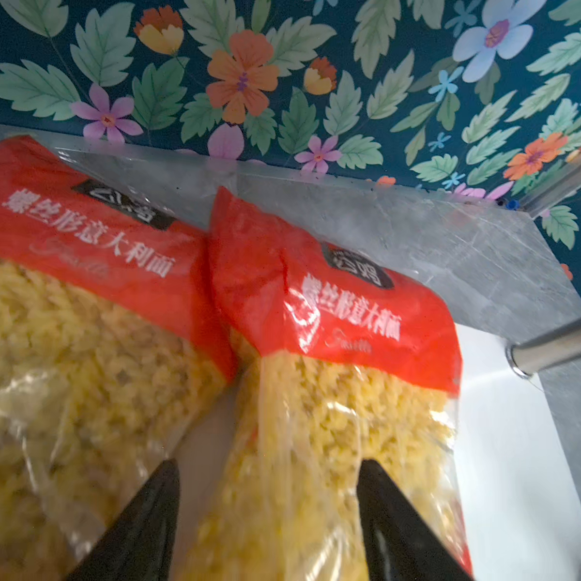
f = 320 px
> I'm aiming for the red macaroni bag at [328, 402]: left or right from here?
right
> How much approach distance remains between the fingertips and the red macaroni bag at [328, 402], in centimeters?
5.2
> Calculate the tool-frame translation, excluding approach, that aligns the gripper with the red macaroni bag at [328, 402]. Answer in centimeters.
right by 2.8; down by 2.2
